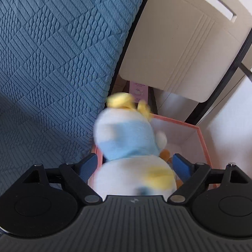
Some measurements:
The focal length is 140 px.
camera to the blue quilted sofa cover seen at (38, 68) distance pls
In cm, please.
20.7 centimetres
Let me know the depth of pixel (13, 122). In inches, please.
12.1 inches
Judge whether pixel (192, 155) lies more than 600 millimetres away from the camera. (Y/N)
N
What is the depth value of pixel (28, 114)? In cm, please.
29.3 centimetres
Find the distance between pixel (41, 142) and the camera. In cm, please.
34.9 centimetres
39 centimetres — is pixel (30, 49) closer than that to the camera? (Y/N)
Y
